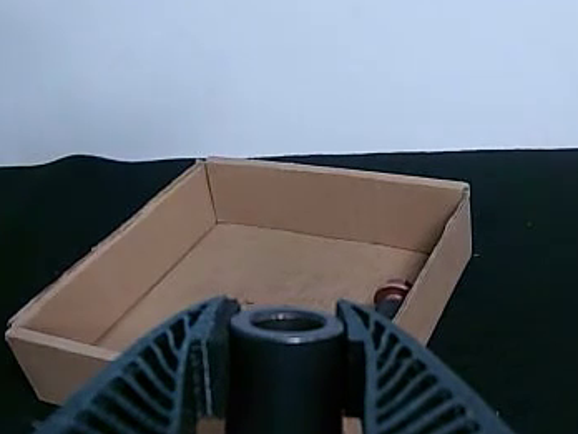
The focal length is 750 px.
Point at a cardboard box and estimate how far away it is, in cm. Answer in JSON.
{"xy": [153, 256], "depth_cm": 39.6}
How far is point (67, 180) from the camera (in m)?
0.541
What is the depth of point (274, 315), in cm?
13.1
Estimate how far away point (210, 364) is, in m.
0.118
